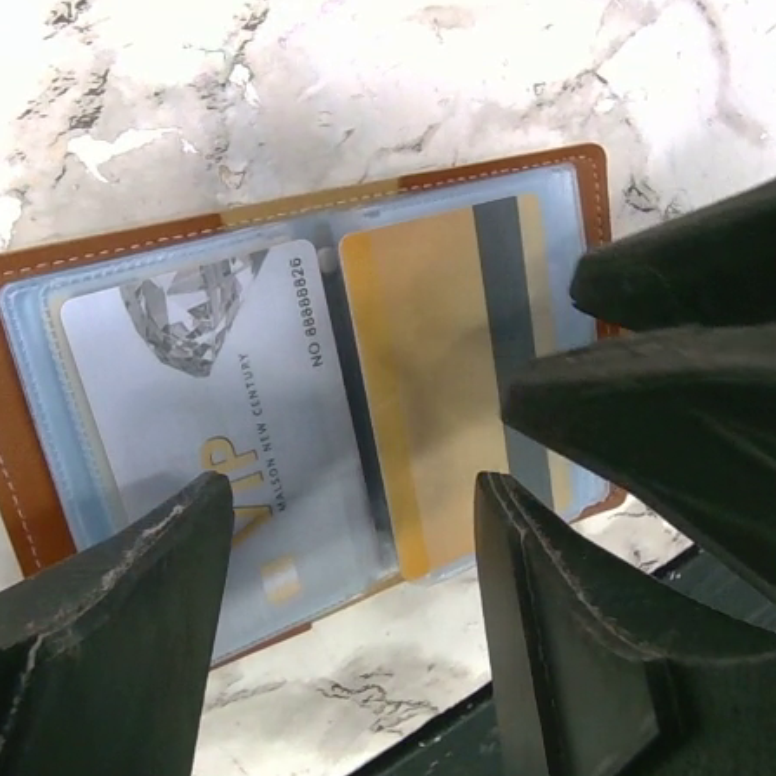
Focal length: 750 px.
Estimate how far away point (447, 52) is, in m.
0.179
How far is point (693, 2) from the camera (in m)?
0.211
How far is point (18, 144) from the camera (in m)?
0.142
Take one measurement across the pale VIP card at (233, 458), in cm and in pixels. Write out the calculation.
Actual size: about 8.7 cm
Edge pixels: (184, 269), (277, 629)
Size in pixels = sqrt((277 - 184)^2 + (629 - 269)^2) = 372 px
